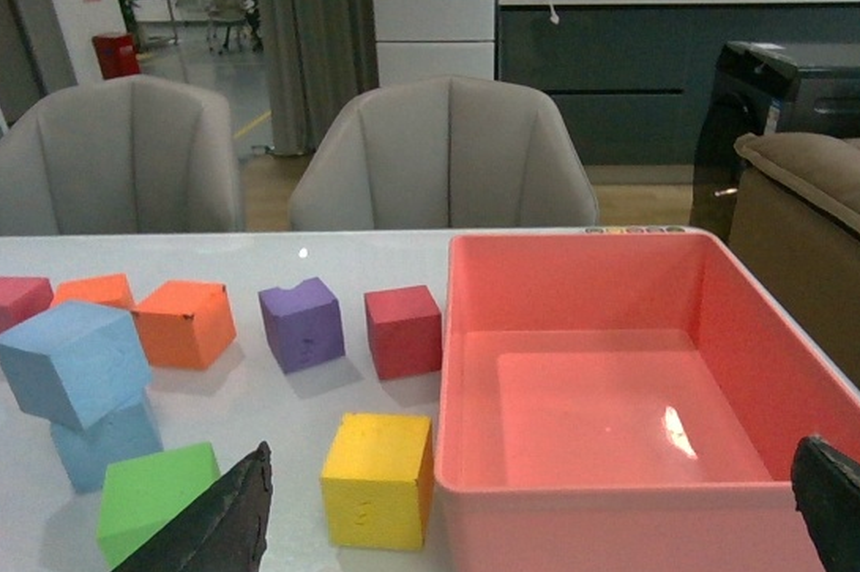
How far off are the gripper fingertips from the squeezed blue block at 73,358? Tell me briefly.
The squeezed blue block at 73,358 is 39.2cm away.
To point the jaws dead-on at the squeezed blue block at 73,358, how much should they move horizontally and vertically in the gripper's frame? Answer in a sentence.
It's 25.4cm to the left and 15.3cm down in the gripper's frame.
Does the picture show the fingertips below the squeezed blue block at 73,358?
Yes.
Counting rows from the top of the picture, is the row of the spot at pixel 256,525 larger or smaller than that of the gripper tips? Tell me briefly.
The row number is larger for the spot at pixel 256,525.
